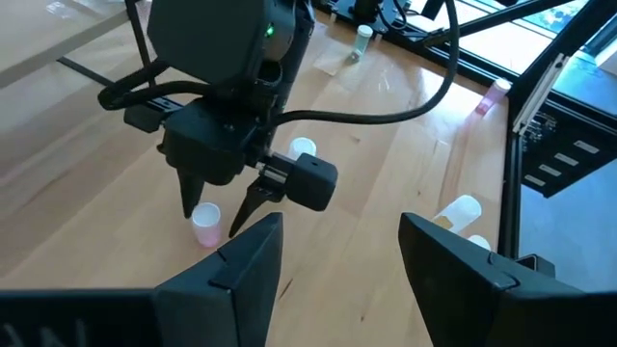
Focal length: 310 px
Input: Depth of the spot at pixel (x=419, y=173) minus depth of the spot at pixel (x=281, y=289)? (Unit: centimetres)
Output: 14.0
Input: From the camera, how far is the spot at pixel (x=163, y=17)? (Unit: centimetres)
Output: 15.5
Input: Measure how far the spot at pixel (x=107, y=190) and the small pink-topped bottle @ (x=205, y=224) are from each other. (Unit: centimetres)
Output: 15.1
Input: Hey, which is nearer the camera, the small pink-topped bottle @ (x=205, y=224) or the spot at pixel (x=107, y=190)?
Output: small pink-topped bottle @ (x=205, y=224)
